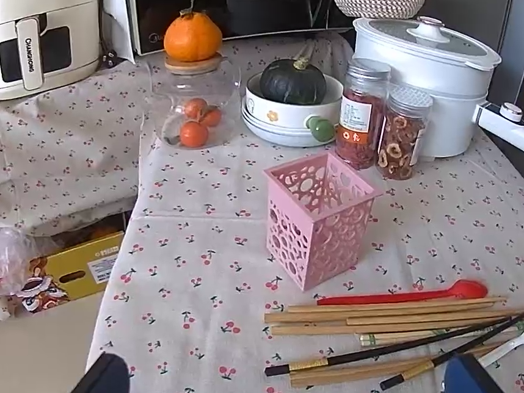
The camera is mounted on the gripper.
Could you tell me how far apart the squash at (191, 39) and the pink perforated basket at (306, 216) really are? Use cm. 31.9 cm
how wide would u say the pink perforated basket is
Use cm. 9.5 cm
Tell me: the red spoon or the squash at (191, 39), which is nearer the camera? the red spoon
